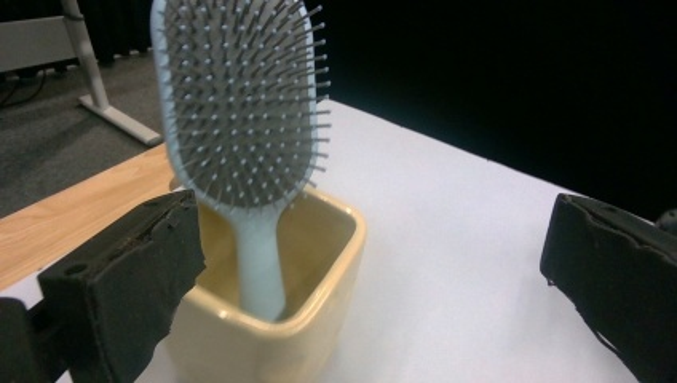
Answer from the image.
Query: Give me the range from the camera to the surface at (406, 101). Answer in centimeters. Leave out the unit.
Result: 69.5
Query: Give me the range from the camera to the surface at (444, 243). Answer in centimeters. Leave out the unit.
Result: 32.9
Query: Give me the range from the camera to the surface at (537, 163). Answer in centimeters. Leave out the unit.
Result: 61.7
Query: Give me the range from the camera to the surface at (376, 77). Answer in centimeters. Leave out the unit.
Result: 70.4
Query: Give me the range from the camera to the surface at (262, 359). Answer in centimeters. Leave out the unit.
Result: 13.4
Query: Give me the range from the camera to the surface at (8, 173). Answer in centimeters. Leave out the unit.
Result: 121.2
